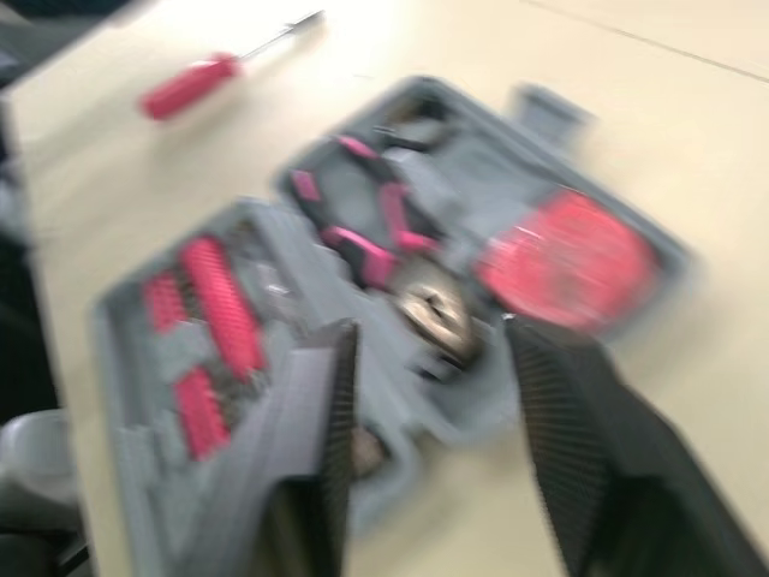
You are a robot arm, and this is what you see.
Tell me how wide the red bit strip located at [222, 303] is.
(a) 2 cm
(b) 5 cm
a
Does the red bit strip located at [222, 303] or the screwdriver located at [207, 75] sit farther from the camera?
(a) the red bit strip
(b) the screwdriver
b
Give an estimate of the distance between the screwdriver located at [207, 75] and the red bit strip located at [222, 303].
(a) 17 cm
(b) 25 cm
b
